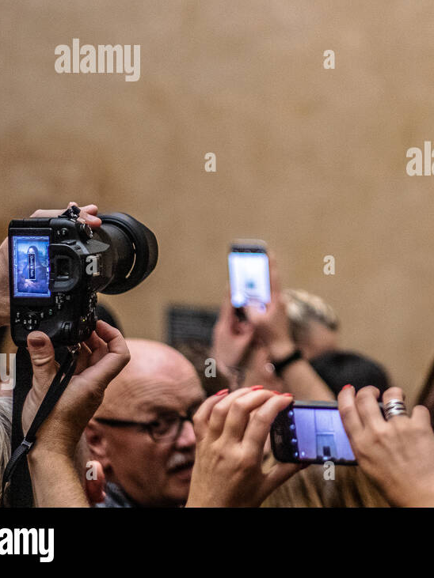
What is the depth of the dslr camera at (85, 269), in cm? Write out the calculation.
Edges: (8, 261), (157, 261)
Actual span ≈ 26.5 cm
Span in pixels = 157 - 8 = 149 px
Focal length ≈ 2240 px
Depth = focal length × actual span / span in pixels = 2240 × 26.5 / 149 = 398.4 cm
